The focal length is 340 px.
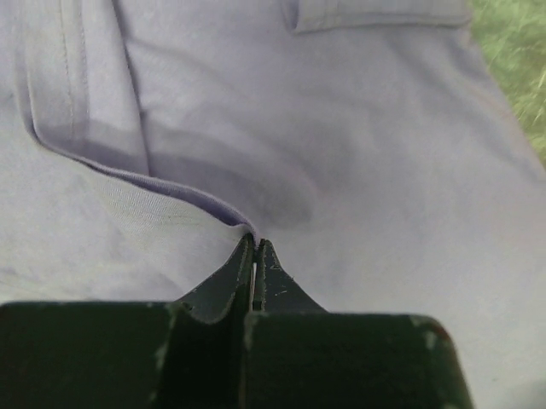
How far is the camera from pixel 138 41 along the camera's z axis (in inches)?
5.41

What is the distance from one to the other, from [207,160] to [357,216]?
0.094 metres

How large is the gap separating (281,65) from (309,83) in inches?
0.63

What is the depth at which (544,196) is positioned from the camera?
221 millimetres

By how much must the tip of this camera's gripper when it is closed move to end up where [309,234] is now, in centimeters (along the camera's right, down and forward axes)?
(2.8, -0.1, 4.7)

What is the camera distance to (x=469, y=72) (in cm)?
17.4

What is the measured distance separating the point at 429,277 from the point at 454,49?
0.474ft

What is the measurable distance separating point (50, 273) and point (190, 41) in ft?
0.435

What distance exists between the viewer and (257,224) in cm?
18.4

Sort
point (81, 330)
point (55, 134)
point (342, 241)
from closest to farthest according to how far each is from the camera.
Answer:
1. point (81, 330)
2. point (55, 134)
3. point (342, 241)

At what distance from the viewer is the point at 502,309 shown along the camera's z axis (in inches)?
10.41

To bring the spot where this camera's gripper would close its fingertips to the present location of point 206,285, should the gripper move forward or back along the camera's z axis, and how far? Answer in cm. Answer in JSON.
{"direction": "back", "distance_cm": 5.8}

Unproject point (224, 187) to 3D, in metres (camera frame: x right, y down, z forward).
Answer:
(-0.024, -0.010, 0.171)

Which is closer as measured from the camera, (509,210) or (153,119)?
(153,119)

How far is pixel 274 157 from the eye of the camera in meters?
0.171

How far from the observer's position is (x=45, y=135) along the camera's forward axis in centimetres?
14.0

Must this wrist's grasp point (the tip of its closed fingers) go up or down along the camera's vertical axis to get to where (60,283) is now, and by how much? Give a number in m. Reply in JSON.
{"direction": "down", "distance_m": 0.022}

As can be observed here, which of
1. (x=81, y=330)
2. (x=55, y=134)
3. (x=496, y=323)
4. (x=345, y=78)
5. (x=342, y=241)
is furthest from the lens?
(x=496, y=323)

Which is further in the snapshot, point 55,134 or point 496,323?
point 496,323

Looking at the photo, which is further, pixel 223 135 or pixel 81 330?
pixel 223 135

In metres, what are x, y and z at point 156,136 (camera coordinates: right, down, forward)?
(-0.053, -0.032, 0.154)

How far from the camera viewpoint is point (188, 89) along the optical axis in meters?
0.147

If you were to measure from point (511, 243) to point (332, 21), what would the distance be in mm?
199

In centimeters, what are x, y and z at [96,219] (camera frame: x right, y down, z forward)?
(-8.4, 0.6, 16.0)

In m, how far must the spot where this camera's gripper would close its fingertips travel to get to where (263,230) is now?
0.037

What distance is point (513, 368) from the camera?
304 millimetres
